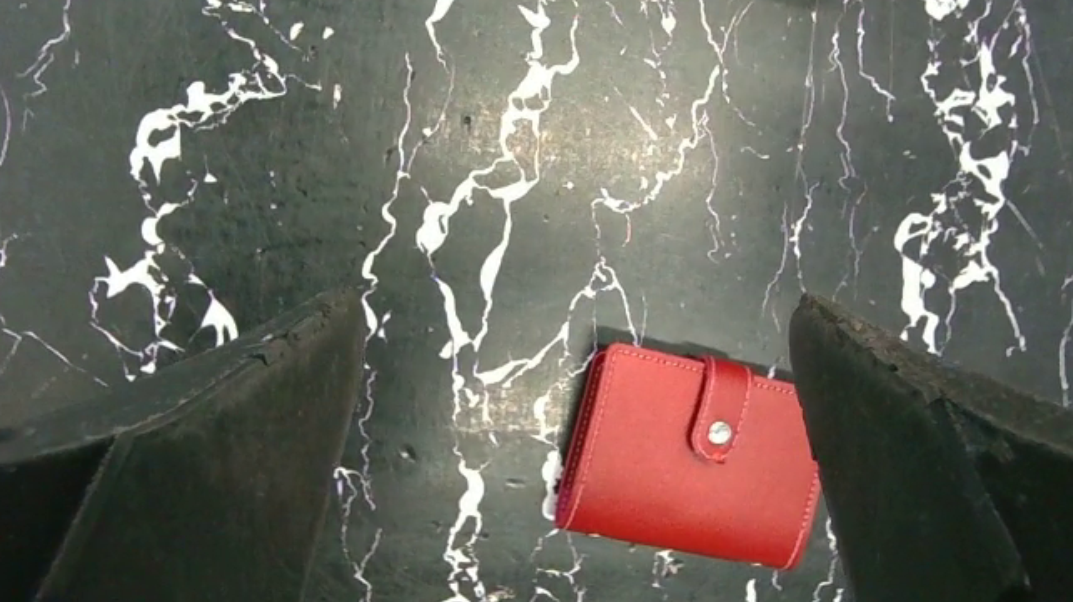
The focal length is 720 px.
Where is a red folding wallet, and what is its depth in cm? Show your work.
Position in the image: (690, 477)
Opposite edges: (677, 549), (713, 359)
Size in the image = √((713 - 677)² + (549 - 359)²) = 193 px
Physical size ≈ 7.8 cm
Distance from the camera = focal length · physical size / size in the image = 720 · 7.8 / 193 = 29.1 cm
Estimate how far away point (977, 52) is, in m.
0.341
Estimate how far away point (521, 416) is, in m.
0.296
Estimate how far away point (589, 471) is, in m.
0.280
